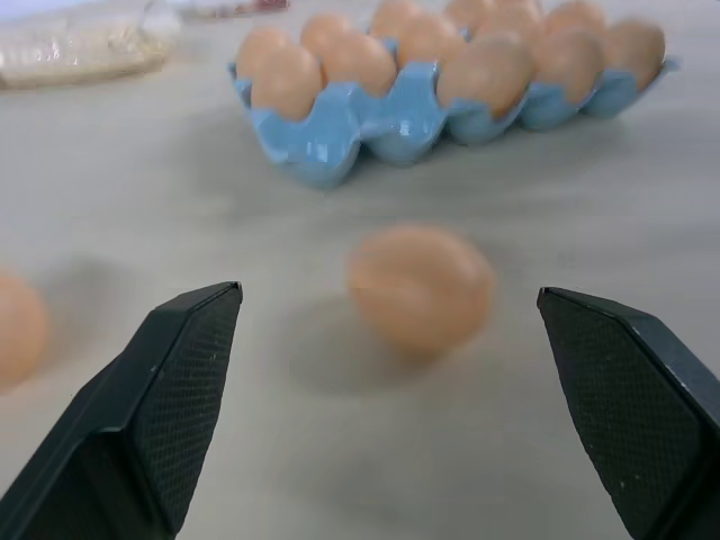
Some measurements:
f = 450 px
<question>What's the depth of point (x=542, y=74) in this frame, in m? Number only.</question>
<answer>0.233</answer>
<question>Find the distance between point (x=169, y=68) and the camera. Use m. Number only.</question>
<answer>0.395</answer>
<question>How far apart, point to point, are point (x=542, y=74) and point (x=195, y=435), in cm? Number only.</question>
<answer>24.1</answer>
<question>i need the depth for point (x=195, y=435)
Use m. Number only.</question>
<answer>0.074</answer>
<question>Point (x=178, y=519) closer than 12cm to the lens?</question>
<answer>Yes</answer>
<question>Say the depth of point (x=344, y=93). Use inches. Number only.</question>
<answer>8.8</answer>
